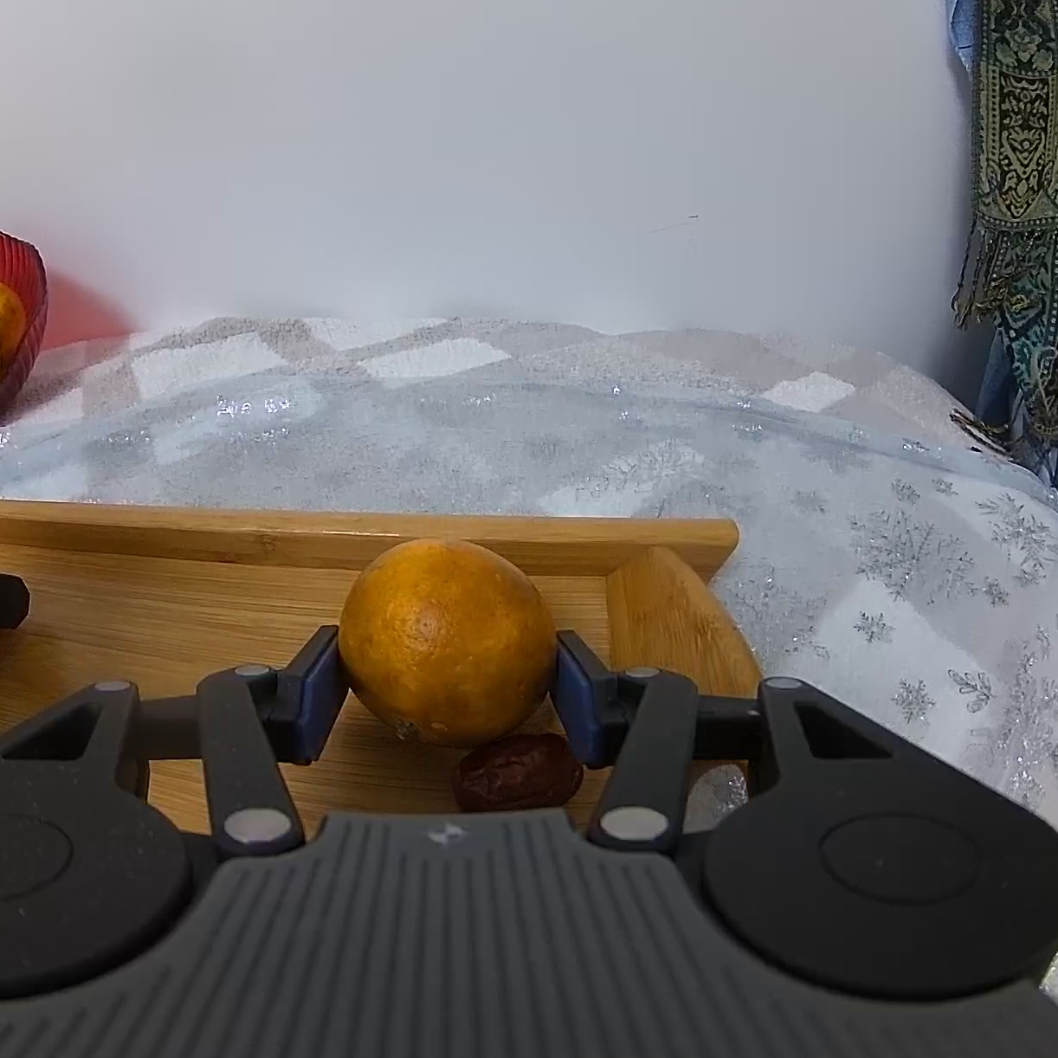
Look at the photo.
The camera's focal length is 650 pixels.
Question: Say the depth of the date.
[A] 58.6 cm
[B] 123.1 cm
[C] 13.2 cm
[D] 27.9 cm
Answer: C

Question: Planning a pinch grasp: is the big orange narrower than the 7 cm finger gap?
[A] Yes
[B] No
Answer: A

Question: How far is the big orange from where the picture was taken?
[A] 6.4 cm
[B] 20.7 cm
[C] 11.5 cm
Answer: C

